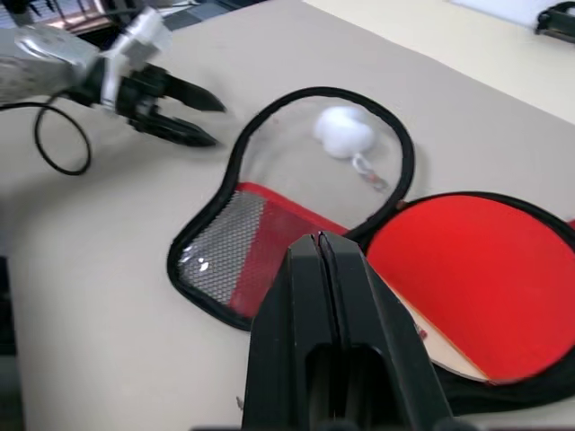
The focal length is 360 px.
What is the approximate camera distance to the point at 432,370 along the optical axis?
61 mm

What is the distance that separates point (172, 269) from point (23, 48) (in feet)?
0.789

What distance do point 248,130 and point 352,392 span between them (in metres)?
0.333

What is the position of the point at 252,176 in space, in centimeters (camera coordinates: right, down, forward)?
(-3.4, -4.4, 38.4)

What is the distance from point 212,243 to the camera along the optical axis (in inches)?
12.74

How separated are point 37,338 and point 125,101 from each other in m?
0.235

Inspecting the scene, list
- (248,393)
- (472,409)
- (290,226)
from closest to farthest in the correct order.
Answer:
(248,393) → (472,409) → (290,226)

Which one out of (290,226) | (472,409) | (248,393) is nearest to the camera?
(248,393)

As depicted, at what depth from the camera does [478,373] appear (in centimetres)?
23.2

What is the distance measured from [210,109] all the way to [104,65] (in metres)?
0.123

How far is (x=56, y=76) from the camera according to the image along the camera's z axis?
13.11 inches

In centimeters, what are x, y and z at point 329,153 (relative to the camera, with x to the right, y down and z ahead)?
(5.0, -7.1, 39.2)

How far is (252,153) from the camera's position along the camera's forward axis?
1.335ft

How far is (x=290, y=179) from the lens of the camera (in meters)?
0.378

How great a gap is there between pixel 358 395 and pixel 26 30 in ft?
1.374

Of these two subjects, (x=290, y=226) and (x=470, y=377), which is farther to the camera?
(x=290, y=226)

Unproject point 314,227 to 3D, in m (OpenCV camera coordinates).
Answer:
(0.029, 0.009, 0.325)

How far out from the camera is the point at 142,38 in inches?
14.06

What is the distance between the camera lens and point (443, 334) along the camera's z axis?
249 millimetres

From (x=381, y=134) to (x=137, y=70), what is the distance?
277 millimetres

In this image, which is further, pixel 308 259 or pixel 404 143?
pixel 404 143

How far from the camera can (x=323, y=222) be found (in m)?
0.328
